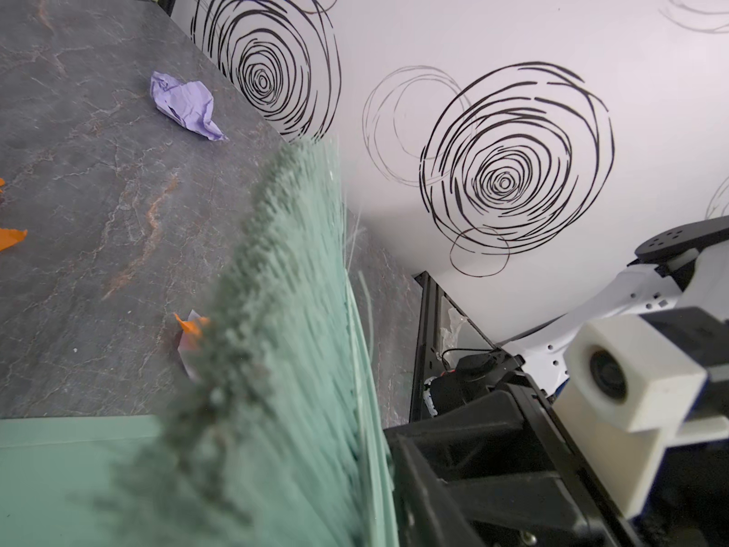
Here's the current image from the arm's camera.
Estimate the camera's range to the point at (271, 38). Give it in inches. Estimated at 21.9 inches.
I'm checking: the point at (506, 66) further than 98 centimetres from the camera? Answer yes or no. No.
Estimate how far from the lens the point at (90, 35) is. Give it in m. Approximately 0.368 metres.
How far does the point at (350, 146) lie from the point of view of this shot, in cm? Looks like 62.6 centimetres.
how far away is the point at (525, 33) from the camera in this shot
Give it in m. Looks like 0.489 metres.
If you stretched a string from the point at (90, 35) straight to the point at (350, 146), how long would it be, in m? Around 0.415 metres, point to point.
